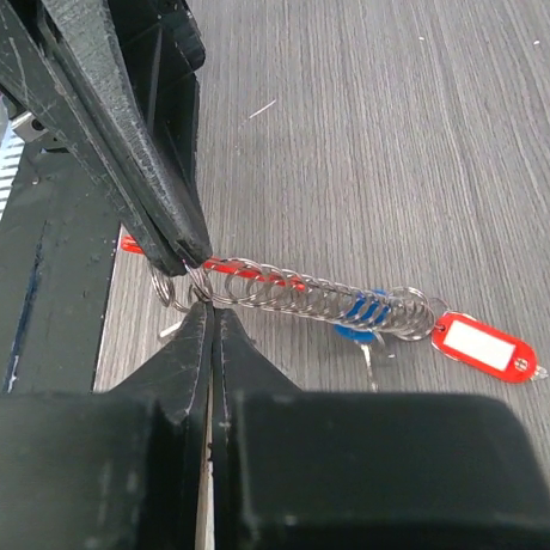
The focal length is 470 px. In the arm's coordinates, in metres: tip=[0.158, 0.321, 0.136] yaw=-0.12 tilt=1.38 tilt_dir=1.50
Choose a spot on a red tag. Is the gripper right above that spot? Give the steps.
Red tag: at (462, 337)
Spot straight below the gripper: (264, 401)
Gap right in the picture ≈ 0.098 m
Gap up in the picture ≈ 0.020 m
Picture right, in the arm's axes = (cos(yaw), sin(yaw)) = (cos(-0.12), sin(-0.12)) = (0.993, -0.120)
Picture up, in the arm's axes = (-sin(yaw), cos(yaw)) = (0.120, 0.993)
Move = gap right × picture right + gap up × picture up = 0.098 × (0.993, -0.120) + 0.020 × (0.120, 0.993) = (0.100, 0.008) m
Goal = tip + move = (0.158, 0.321) + (0.100, 0.008) = (0.258, 0.329) m
Length of the move = √(0.100² + 0.008²) = 0.100 m
Lined up (within 0.02 m)? 0.100 ≥ 0.02, so no
